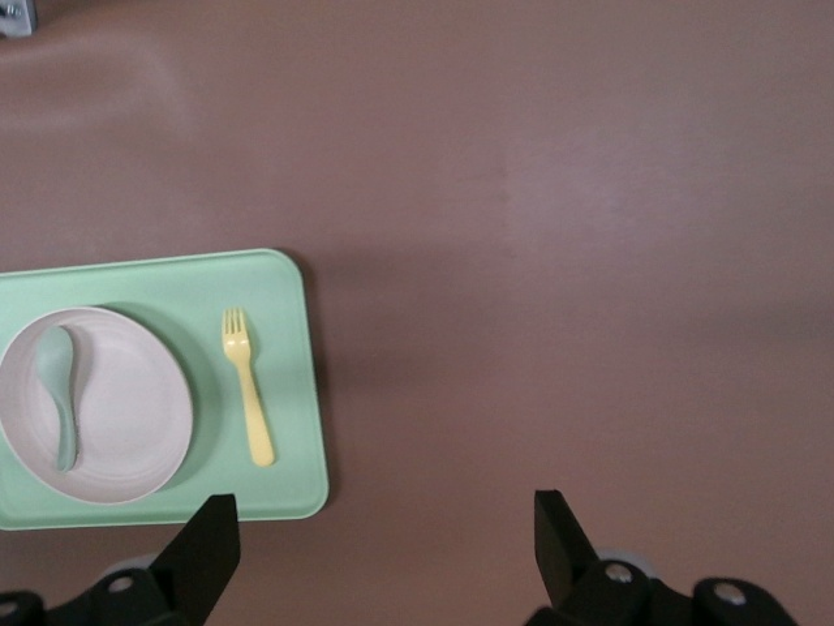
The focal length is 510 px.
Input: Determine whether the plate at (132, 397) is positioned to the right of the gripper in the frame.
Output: nope
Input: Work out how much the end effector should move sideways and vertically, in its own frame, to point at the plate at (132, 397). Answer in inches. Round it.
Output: Move the gripper 11 in left and 2 in down.
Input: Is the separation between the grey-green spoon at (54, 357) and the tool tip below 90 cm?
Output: yep
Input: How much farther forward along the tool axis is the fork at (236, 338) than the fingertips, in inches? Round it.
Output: Something like 12 in.
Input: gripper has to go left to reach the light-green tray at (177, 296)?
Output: yep
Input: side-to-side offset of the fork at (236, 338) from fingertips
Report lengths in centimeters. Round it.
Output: Probably 16 cm left.
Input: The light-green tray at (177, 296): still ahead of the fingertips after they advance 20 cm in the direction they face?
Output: yep
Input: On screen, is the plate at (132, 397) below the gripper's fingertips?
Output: Nope.
